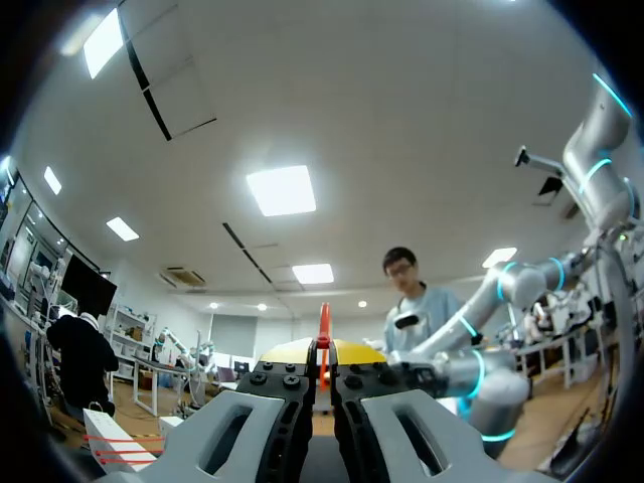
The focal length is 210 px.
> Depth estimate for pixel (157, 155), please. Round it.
About 1.5 metres.
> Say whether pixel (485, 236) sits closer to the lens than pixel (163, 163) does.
no
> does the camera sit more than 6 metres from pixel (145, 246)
no
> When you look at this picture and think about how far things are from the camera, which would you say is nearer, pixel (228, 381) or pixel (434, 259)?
I'd say pixel (228, 381).
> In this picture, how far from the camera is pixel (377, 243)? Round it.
2.8 metres.
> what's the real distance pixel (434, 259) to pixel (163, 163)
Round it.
Around 4.0 metres.
